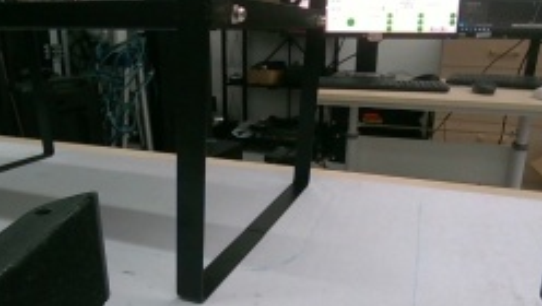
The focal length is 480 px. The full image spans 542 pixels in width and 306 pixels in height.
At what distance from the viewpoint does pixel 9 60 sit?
1490 mm

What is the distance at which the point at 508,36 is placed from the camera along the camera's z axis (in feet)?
4.913

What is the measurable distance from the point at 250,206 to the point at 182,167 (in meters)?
0.163

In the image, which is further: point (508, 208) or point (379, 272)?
point (508, 208)

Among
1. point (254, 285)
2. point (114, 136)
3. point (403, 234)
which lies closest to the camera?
point (254, 285)

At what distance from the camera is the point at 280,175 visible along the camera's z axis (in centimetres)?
45.5

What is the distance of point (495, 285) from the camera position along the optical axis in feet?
0.856

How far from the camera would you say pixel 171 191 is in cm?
41.1

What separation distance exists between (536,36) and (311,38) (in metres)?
1.368

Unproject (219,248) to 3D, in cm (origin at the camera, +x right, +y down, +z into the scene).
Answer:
(-3.3, 6.2, 30.5)

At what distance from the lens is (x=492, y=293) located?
0.828ft

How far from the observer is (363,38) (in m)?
1.634

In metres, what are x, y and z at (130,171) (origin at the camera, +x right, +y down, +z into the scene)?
(-0.138, 0.019, 0.467)

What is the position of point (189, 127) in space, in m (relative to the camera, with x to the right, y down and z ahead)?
(-0.037, -0.011, 0.216)

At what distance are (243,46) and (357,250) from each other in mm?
3196

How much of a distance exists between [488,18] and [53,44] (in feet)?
6.575

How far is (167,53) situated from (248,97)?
1082 millimetres

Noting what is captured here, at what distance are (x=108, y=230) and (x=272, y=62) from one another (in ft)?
10.120

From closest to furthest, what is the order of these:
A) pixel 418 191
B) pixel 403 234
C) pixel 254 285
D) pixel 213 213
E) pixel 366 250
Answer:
pixel 254 285
pixel 366 250
pixel 403 234
pixel 213 213
pixel 418 191

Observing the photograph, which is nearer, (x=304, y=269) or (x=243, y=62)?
(x=304, y=269)

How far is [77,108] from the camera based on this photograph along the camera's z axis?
204.6cm

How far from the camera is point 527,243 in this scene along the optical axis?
314 mm

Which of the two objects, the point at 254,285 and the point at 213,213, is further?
the point at 213,213
